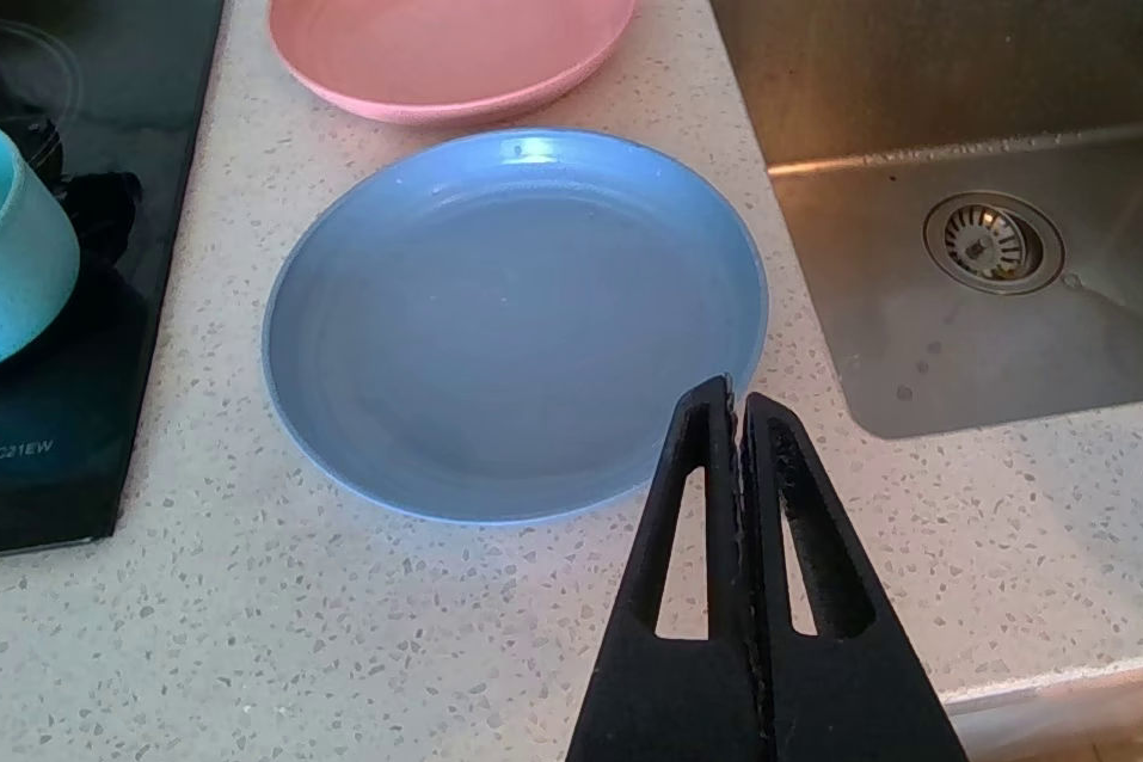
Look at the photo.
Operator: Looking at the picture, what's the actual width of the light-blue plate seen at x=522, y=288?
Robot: 7.4 inches
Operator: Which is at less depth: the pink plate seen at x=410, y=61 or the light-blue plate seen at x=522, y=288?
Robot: the light-blue plate
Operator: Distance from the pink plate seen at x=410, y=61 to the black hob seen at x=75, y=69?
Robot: 7.3 inches
